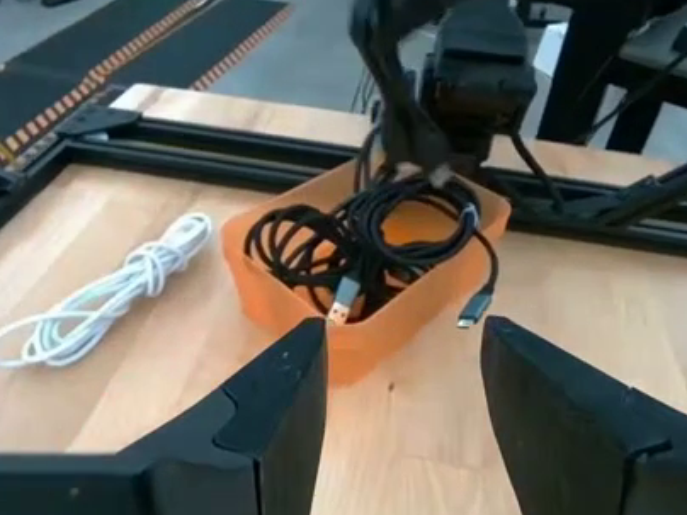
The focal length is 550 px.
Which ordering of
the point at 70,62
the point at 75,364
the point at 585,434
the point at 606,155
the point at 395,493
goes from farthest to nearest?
the point at 70,62 > the point at 606,155 > the point at 75,364 > the point at 395,493 > the point at 585,434

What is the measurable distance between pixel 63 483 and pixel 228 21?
338.7 centimetres

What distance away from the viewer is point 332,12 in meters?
3.289

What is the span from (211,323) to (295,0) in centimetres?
344.1

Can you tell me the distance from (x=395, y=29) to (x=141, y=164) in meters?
0.340

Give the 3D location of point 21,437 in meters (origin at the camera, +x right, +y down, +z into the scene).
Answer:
(-0.185, 0.104, 0.317)

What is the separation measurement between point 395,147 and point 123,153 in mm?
298

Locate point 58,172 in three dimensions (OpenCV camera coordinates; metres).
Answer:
(-0.264, -0.079, 0.510)

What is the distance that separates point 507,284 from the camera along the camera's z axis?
0.434 meters

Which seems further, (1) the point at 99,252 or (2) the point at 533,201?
(2) the point at 533,201

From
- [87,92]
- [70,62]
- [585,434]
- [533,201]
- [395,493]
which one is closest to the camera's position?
[585,434]

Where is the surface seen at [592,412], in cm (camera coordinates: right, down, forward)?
(3.1, 1.9, 6.7)

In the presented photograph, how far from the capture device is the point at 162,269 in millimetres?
394

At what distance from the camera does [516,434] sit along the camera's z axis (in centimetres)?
8.9

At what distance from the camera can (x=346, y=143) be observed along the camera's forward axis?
1.869 feet

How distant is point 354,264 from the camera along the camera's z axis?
1.144 ft

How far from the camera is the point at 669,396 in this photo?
36.1 centimetres

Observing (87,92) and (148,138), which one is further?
(87,92)

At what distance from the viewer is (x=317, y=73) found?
260.9cm

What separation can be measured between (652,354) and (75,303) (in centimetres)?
39.6

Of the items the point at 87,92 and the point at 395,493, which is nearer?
the point at 395,493

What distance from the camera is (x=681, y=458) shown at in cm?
5.6

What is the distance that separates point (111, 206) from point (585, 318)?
1.319 ft
